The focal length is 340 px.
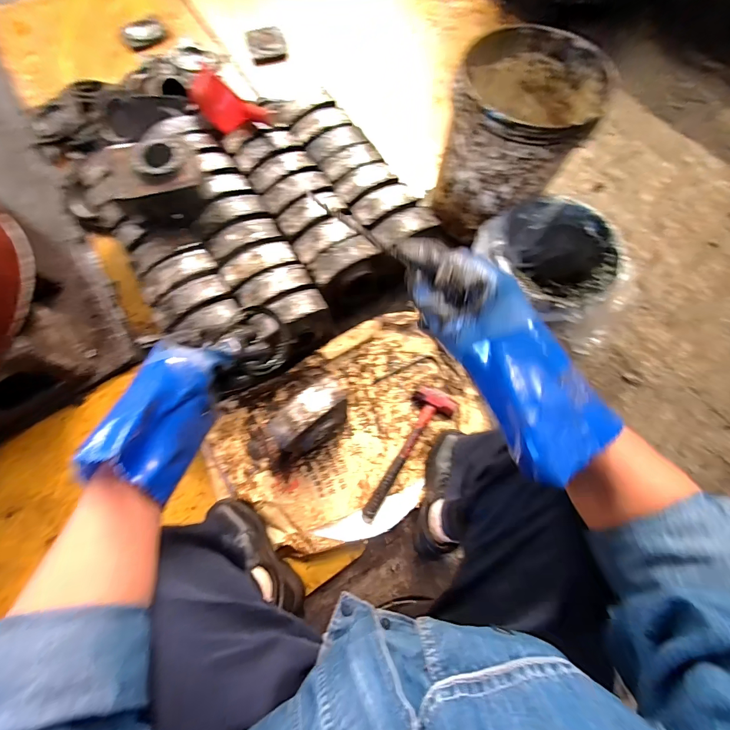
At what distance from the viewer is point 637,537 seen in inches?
10.30

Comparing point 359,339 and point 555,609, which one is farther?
point 359,339

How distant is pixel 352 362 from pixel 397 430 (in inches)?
7.68

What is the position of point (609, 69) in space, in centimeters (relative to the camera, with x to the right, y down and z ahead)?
(46.3, -56.0, 64.0)

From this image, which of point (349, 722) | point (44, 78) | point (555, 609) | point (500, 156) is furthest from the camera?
point (44, 78)

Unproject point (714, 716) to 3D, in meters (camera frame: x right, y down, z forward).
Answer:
(0.191, 0.192, 0.184)

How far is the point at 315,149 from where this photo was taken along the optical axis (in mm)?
801

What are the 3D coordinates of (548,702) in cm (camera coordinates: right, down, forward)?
(10.7, 19.6, 19.6)

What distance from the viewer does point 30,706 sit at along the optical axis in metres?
0.20

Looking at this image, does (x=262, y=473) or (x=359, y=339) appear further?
(x=359, y=339)

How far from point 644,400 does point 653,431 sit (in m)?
0.07

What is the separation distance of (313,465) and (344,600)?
0.35 metres

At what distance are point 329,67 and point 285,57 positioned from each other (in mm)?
146

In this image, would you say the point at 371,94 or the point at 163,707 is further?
the point at 371,94

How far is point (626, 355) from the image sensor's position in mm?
841

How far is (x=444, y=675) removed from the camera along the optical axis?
222 millimetres

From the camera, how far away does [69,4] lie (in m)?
1.08

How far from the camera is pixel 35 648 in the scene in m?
0.21

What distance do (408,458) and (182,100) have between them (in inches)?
42.01

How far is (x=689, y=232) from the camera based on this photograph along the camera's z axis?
35.49 inches

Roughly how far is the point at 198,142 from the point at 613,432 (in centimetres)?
98.8

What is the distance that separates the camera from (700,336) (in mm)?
814

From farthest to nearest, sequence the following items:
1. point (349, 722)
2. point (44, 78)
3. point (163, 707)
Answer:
1. point (44, 78)
2. point (163, 707)
3. point (349, 722)
